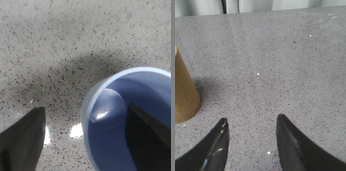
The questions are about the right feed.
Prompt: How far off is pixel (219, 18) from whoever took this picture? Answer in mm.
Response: 578 millimetres

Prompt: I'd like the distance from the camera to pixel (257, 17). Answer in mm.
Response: 573 millimetres

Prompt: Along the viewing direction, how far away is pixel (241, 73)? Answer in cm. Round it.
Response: 40 centimetres

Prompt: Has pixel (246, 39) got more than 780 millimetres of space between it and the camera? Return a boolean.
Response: false

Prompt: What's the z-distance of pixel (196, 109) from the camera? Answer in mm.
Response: 332 millimetres

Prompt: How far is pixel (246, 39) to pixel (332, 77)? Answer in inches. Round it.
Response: 10 inches

